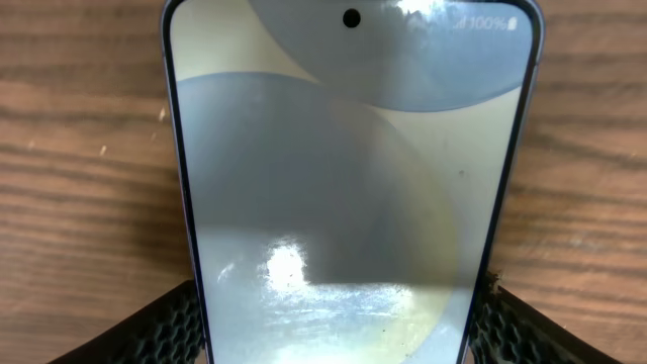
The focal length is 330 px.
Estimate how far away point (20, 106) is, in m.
0.08
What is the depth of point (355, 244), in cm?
8.4
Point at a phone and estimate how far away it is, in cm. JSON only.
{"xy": [349, 100], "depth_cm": 7.1}
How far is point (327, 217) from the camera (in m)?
0.08
